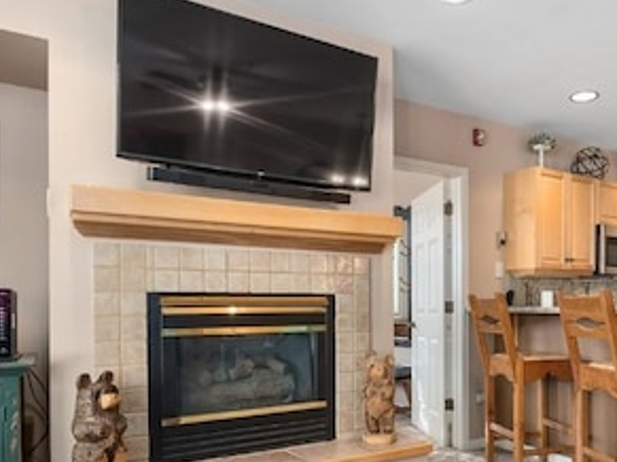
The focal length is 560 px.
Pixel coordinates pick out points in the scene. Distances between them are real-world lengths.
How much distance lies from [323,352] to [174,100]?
132cm

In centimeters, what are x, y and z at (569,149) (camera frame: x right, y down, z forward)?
(225, -69, 460)

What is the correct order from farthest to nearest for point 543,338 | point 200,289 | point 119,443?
1. point 543,338
2. point 200,289
3. point 119,443

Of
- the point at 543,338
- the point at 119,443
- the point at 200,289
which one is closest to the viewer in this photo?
the point at 119,443

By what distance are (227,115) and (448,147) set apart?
2037mm

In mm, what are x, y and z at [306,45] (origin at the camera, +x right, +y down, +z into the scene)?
(28, -848, 2826)

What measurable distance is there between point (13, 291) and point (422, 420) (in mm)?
3098

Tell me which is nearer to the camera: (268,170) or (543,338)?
(268,170)

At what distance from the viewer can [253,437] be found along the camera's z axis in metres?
2.58

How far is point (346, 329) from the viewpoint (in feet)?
9.42

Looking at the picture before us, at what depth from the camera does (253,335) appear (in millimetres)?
2703

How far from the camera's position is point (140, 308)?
2.51 meters

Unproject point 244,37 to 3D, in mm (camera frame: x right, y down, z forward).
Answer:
(-239, -823, 2688)

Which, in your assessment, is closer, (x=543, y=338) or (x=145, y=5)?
(x=145, y=5)

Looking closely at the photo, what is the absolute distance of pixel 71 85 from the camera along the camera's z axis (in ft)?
8.29

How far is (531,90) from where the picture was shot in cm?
365

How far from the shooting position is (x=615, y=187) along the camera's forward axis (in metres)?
4.43

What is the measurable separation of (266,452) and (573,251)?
292cm

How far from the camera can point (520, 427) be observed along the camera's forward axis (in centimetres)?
307

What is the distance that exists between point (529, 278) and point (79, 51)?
345 centimetres

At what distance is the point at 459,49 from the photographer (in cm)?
317

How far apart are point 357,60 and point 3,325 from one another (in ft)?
6.43
